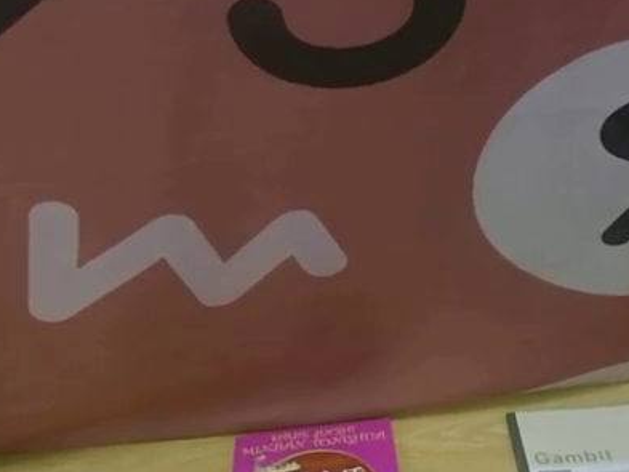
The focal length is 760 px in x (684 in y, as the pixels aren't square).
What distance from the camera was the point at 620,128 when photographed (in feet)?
2.148

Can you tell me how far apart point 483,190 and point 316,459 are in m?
0.338

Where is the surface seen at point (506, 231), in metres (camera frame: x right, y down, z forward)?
(0.181, -0.005, 0.704)

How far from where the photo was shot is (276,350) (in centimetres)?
76.3

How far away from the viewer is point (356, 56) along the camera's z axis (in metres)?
0.607

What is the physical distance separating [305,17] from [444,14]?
0.108 meters

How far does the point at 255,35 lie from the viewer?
1.931 feet

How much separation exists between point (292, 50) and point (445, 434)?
0.459m

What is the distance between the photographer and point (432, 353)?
789mm

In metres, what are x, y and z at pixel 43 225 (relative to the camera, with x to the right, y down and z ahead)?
(-0.233, -0.010, 0.666)

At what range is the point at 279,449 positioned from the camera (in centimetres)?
77.3

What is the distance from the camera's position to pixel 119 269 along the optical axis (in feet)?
2.275

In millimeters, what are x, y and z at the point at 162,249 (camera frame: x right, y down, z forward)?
(-135, 13, 687)

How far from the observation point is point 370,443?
76.0 cm

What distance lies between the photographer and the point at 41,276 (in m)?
0.693
